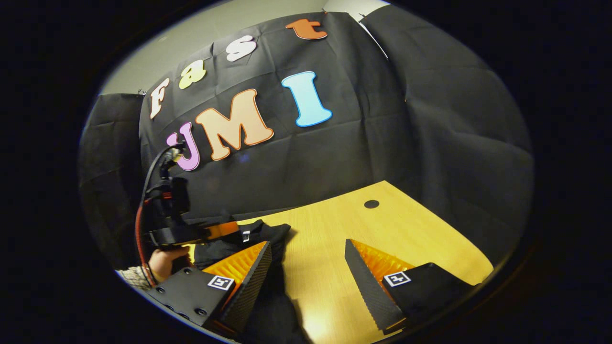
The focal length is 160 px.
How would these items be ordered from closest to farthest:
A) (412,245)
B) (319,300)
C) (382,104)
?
(319,300), (412,245), (382,104)

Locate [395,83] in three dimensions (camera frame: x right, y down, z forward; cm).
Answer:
(46.4, -58.5, 51.5)

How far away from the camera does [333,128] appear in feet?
2.040

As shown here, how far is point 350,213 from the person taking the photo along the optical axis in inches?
19.33

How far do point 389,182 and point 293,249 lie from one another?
0.597 meters

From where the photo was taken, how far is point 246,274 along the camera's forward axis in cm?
8.6

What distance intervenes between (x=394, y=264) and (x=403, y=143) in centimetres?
76.2

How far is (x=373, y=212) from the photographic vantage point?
45.1 centimetres

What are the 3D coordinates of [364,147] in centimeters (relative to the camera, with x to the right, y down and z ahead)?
(27.4, -20.0, 64.4)

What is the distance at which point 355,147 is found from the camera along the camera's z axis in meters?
0.647

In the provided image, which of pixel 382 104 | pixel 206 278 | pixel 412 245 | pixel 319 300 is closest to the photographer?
pixel 206 278

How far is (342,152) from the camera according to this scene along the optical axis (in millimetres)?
657

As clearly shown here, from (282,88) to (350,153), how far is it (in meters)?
0.452

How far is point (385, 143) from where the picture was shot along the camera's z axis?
63.4 cm

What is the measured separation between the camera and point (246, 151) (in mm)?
682

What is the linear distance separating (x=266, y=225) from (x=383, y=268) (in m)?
0.502

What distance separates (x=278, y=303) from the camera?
0.231 m

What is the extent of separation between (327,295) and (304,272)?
0.303 ft

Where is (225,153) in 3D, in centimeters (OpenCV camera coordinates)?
(-37.4, -18.5, 68.8)

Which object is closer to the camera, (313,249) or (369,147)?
(313,249)

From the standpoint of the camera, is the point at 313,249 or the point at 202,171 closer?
the point at 313,249

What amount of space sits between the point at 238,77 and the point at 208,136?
0.373 metres

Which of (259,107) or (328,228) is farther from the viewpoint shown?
(259,107)
